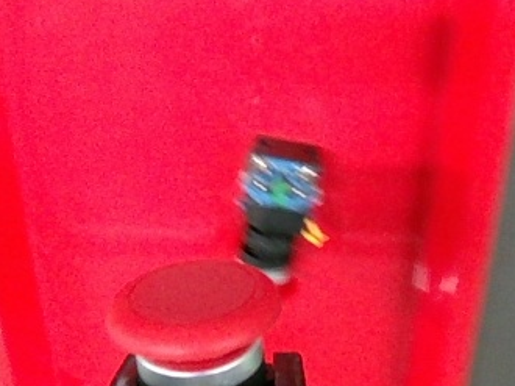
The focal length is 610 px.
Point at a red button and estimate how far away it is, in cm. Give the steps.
Position in the image: (191, 314)
Opposite edges: (115, 340), (275, 287)
Apparent span = √((275 - 115)² + (340 - 287)²) = 169 px
Actual span ≈ 3.9 cm
Depth = focal length × actual span / apparent span = 610 × 3.9 / 169 = 14.1 cm
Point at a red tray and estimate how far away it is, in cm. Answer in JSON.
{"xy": [114, 25], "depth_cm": 28.3}
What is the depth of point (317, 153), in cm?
29.3
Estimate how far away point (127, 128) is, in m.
0.304
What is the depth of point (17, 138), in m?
0.310
